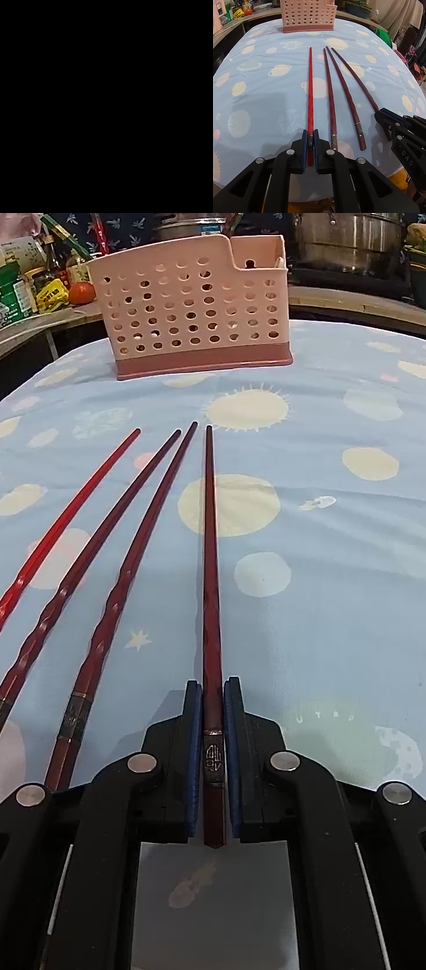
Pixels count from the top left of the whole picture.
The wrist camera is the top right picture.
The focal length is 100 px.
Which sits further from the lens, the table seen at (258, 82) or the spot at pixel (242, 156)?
table seen at (258, 82)
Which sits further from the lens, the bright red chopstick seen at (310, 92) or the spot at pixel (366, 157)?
bright red chopstick seen at (310, 92)
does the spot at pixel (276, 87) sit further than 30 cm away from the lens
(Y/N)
N
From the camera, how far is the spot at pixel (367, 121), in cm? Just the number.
14.4
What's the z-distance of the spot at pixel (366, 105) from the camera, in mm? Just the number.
158
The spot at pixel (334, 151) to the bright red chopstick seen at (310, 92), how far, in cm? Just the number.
10.1
